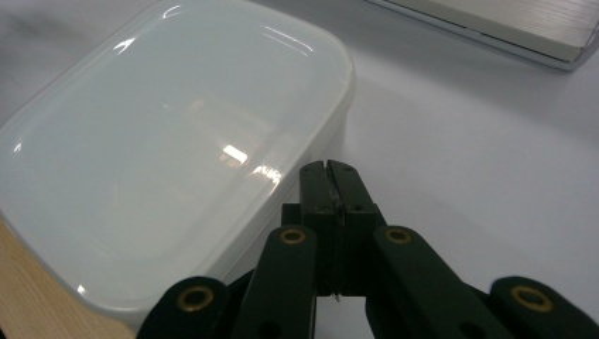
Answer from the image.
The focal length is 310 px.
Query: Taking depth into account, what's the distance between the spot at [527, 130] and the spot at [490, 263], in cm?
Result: ~7.8 centimetres
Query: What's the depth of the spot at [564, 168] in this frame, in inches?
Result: ~6.0 inches
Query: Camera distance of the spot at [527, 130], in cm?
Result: ~16.4 centimetres
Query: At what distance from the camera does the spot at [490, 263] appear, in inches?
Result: ~5.4 inches
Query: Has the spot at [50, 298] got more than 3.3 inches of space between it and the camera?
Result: Yep
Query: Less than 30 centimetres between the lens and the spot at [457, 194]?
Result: Yep
